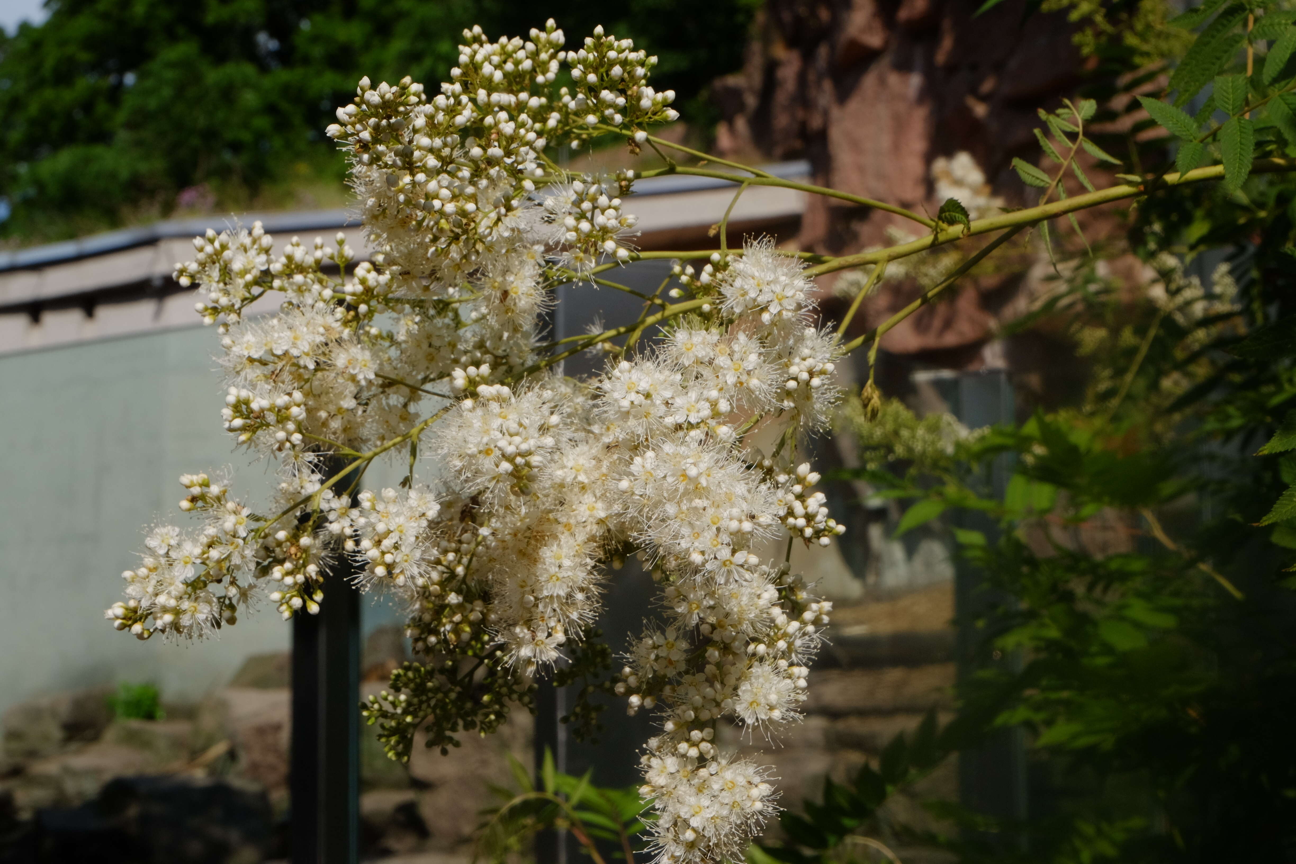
<question>the white flower cluster @ x=191, y=569, width
[millimetres] Just the number.</question>
<answer>22</answer>
<question>Report the depth value at the white flower cluster @ x=191, y=569. [millimetres] Just the number.</question>
<answer>225</answer>
<question>How long do you think the cluster of unopened buds @ x=296, y=571 is? [millimetres] Just the number.</question>
<answer>17</answer>
<question>How far into the scene is the cluster of unopened buds @ x=296, y=571, counting from the camera? [millimetres] Just the number.</question>
<answer>236</answer>
